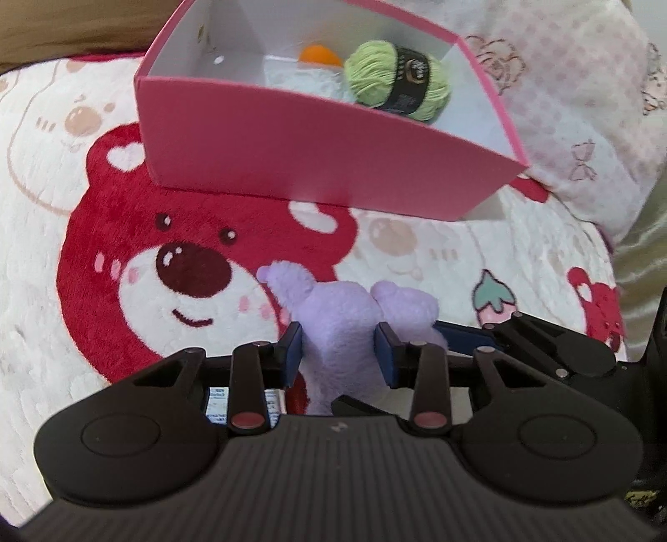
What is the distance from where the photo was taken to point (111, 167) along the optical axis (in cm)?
19.5

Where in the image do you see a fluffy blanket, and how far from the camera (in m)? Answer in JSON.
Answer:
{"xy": [75, 300], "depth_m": 0.150}

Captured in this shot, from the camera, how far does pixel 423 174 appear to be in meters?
0.218

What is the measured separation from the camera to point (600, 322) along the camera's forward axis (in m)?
0.328

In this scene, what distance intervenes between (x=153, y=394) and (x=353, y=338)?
3.72 inches

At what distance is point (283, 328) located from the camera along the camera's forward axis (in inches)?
7.85

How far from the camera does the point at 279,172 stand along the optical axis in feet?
0.673

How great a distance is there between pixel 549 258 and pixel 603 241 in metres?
0.209

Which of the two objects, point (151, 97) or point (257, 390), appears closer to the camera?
point (257, 390)

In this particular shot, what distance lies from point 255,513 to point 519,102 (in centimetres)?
46.1

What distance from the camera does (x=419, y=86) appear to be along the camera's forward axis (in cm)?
27.7

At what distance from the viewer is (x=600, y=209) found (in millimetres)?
379

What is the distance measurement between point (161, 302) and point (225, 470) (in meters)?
0.159

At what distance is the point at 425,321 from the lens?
0.558ft

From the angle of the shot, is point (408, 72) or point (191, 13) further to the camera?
point (408, 72)

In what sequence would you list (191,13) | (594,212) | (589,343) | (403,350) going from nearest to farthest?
(403,350)
(589,343)
(191,13)
(594,212)

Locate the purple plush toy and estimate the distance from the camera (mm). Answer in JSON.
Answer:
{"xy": [338, 329], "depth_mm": 140}

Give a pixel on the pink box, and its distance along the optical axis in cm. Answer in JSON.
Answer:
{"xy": [317, 159], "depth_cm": 19.5}

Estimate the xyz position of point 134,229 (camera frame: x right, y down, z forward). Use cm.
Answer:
(-14.1, -2.1, 18.5)

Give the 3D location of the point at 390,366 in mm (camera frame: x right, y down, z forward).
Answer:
(20, 38, 105)
